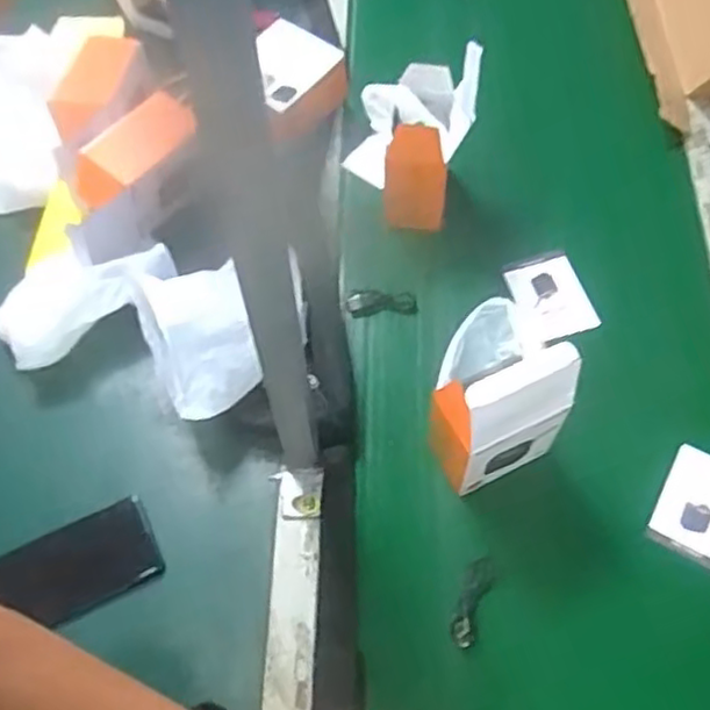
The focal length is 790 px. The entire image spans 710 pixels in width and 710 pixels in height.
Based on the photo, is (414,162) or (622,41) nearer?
(414,162)

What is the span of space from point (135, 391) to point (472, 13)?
65.2 centimetres

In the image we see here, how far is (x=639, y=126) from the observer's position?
928 mm

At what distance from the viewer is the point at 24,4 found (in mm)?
1375

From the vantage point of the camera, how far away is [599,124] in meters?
0.945

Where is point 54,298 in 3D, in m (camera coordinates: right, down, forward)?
(-0.281, -0.053, 0.743)

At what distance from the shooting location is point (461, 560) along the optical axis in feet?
2.220

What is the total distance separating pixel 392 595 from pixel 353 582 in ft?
0.111

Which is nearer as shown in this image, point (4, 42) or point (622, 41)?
point (4, 42)

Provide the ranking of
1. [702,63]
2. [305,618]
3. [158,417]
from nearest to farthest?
[305,618], [158,417], [702,63]

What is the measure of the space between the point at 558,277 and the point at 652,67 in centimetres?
30.4

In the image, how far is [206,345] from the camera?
683 mm

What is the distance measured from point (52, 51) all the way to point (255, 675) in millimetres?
658

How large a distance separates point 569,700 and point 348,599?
29.0cm

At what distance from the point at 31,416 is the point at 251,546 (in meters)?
0.259

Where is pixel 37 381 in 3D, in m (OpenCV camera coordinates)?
(-0.311, 0.027, 0.780)

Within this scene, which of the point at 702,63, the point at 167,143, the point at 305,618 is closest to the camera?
the point at 305,618

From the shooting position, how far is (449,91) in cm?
77.9

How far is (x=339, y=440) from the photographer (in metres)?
0.707

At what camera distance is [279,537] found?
692 mm

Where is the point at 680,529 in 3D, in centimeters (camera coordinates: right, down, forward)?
(29.0, 15.6, 68.9)

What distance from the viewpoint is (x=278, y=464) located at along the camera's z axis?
71.4 centimetres

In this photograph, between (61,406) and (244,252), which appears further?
(244,252)
